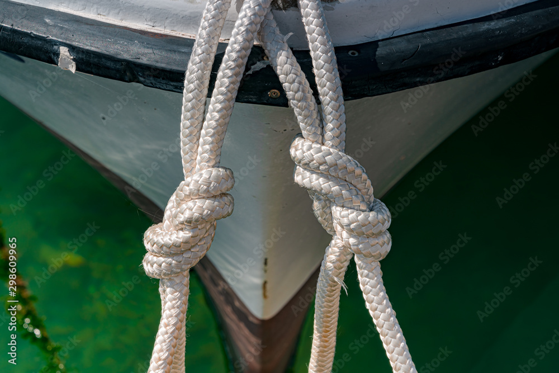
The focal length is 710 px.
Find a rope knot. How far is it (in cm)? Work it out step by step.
Pixel: (342, 197)
Edge pixels: (297, 137), (385, 255)
Size in pixels = sqrt((385 - 297)^2 + (255 - 137)^2) = 147 px
True size: about 11.5 cm
Depth = focal length * true size / size in pixels = 710 * 11.5 / 147 = 55.5 cm
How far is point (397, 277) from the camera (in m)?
0.744
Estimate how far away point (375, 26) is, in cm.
57.0
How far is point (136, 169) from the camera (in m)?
0.700
